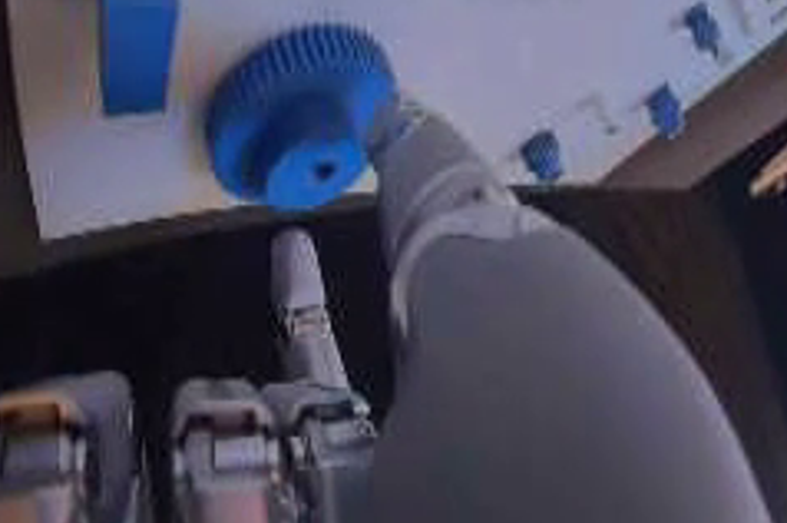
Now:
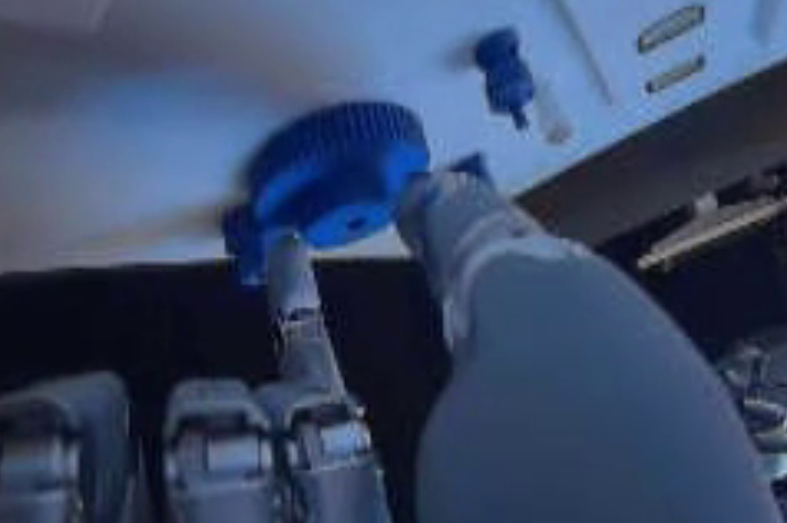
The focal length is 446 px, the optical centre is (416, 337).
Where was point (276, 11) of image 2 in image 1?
[617, 6]
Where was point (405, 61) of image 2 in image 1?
[654, 27]
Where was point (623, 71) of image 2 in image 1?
[757, 14]
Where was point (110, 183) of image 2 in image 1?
[493, 111]
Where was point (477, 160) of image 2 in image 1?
[669, 88]
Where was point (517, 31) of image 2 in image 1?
[707, 2]
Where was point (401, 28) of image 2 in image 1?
[659, 10]
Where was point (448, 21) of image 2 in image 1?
[679, 3]
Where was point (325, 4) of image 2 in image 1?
[636, 2]
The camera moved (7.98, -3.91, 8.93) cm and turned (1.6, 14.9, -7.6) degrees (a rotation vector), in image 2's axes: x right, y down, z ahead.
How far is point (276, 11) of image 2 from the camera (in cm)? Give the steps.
Same point in image 1: (617, 6)
Lens distortion: too large to triangulate
Estimated depth ≈ 7.9 cm
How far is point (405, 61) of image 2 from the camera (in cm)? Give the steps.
Same point in image 1: (654, 27)
Lens distortion: too large to triangulate
Estimated depth ≈ 11.0 cm
